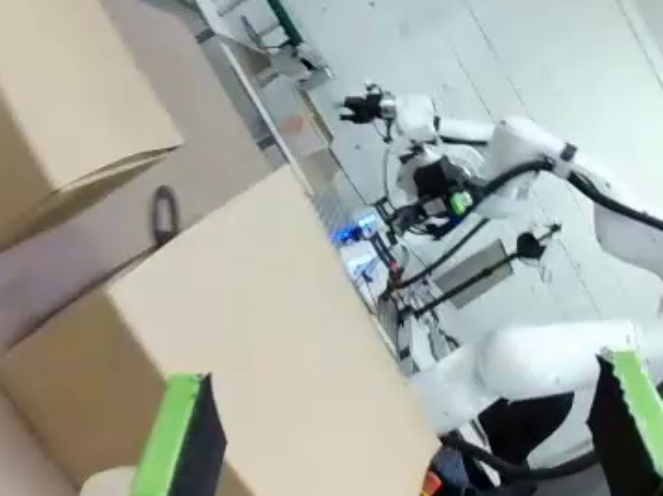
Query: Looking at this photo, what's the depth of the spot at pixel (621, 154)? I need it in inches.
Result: Depth: 142.7in.
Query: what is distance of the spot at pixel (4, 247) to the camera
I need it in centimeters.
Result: Approximately 34.8cm.
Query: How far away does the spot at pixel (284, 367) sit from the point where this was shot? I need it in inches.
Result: I'd say 16.4in.
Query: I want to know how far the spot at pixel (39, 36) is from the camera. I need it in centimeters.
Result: Somewhere near 33.0cm.
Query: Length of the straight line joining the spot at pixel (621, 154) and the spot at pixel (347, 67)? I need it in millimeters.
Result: 1696mm
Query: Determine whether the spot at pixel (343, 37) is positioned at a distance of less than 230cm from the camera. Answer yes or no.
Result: No
